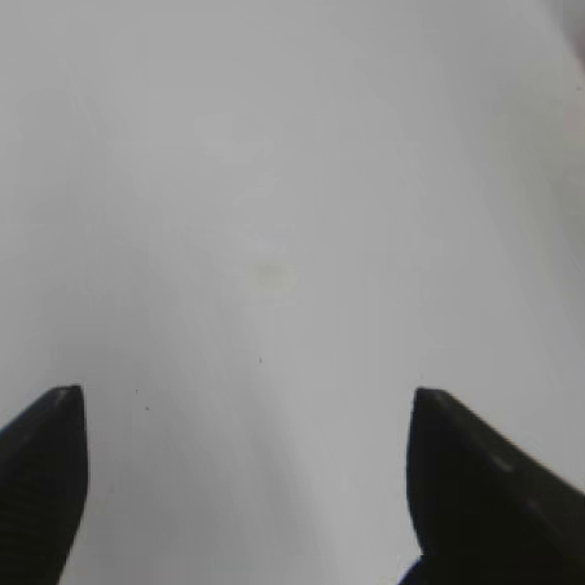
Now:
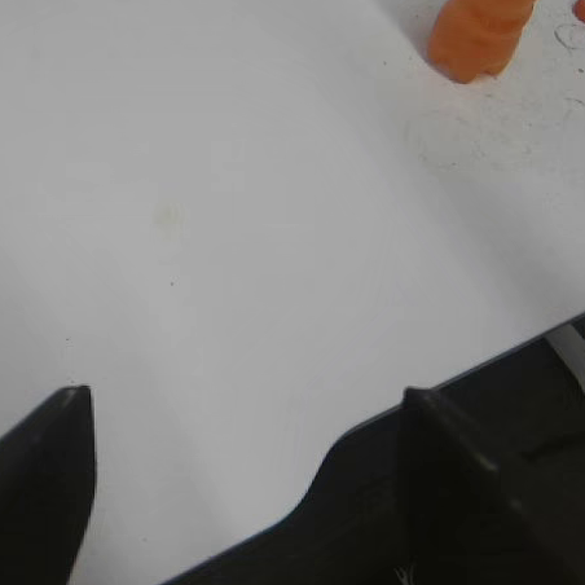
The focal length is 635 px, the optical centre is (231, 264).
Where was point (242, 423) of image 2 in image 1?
[327, 533]
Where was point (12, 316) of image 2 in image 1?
[96, 371]
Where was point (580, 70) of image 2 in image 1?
out of view
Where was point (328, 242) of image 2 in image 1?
[447, 325]
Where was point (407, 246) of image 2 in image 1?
[541, 341]
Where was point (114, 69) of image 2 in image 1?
[225, 76]
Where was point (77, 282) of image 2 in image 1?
[165, 340]
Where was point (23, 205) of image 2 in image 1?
[116, 240]
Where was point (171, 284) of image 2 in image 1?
[265, 354]
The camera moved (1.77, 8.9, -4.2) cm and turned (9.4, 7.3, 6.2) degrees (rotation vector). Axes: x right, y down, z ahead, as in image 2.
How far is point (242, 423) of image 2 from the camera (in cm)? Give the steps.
In image 1: (327, 533)
Lens distortion: small
Without the rotation = (327, 533) rotated by (-9.4, -7.3, -6.2) degrees = (286, 652)
Parallax in y = 652 - 423 = 229 px
Pixels from centre = 652 - 264 = 388 px
Depth = (focal length × move down - pixels from centre × move ahead) / parallax = (635 × 8.9 - 388 × (-4.2)) / 229 = (5651.5 - (-1629.6)) / 229 = 7281.1 / 229 = 31.8 cm
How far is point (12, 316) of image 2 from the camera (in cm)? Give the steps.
In image 1: (96, 371)
Lens distortion: small
Without the rotation = (96, 371) rotated by (-9.4, -7.3, -6.2) degrees = (20, 508)
Parallax in y = 508 - 316 = 192 px
Pixels from centre = 508 - 264 = 244 px
Depth = (focal length × move down - pixels from centre × move ahead) / parallax = (635 × 8.9 - 244 × (-4.2)) / 192 = (5651.5 - (-1024.8)) / 192 = 6676.3 / 192 = 34.8 cm
